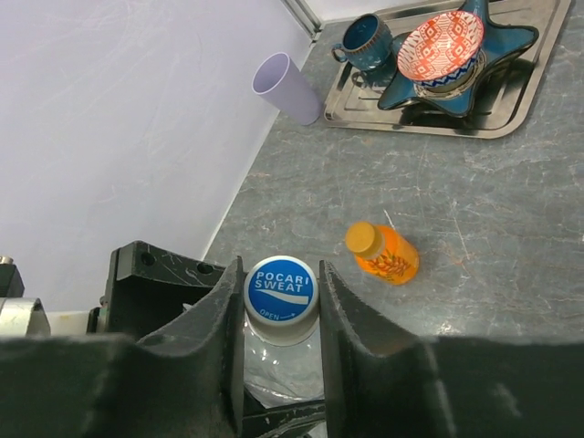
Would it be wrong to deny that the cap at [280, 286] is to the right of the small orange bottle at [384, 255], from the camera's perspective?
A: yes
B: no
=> B
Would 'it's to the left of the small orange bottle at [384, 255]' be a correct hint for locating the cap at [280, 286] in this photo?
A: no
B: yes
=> B
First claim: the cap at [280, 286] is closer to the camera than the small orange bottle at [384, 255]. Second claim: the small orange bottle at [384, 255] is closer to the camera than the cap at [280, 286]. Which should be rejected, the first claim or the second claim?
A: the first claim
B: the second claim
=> B
